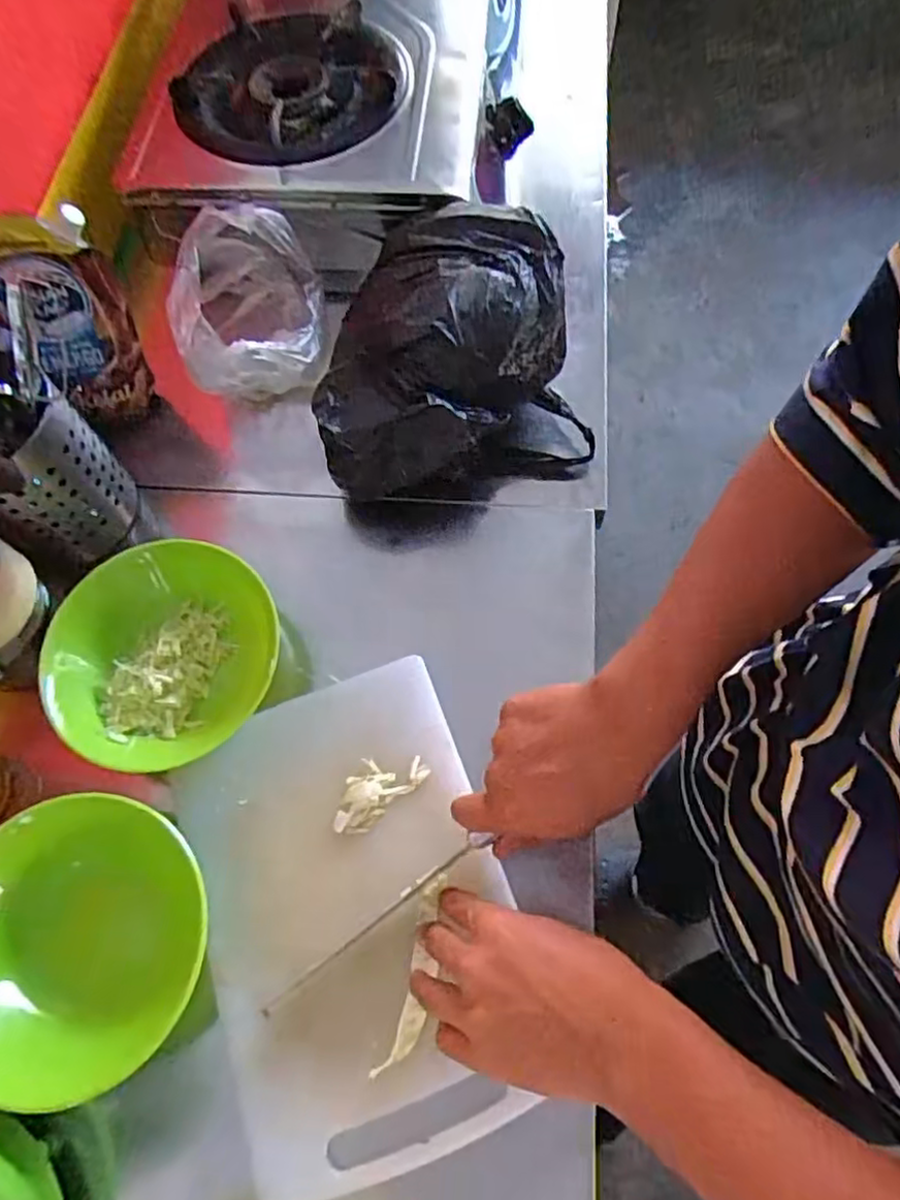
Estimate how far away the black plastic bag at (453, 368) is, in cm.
58.5
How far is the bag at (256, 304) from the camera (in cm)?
59.9
